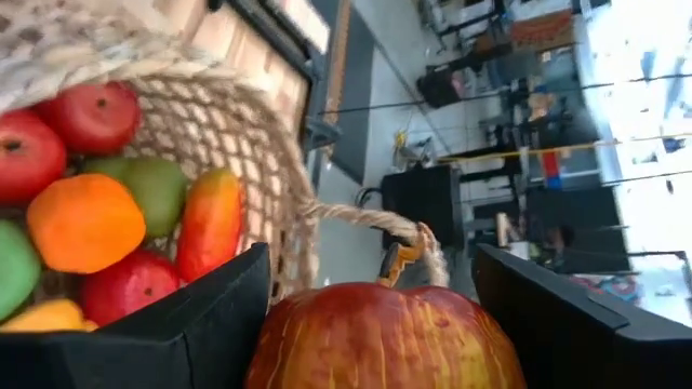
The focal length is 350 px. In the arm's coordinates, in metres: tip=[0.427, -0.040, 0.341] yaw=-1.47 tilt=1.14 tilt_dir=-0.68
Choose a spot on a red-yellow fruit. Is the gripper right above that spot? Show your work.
Red-yellow fruit: at (377, 335)
Spot straight below the gripper: (33, 292)
Error right in the image: about -0.030 m (measured in the arm's xy plane; from this camera angle, the point appears right of the landing spot)
Error up in the image: about -0.021 m
Image right, in the arm's axes = (cos(yaw), sin(yaw)) = (cos(-1.47), sin(-1.47)) = (0.101, -0.995)
Image up, in the arm's axes = (-sin(yaw), cos(yaw)) = (0.995, 0.101)
Move = error right * image right + error up * image up = -0.030 * (0.101, -0.995) + (-0.021) * (0.995, 0.101) = (-0.024, 0.028) m
Goal = tip + move = (0.427, -0.040) + (-0.024, 0.028) = (0.403, -0.012) m
Length of the move = sqrt((-0.024)^2 + 0.028^2) = 0.037 m
Lined up (within 0.02 m)? 0.037 >= 0.02, so no
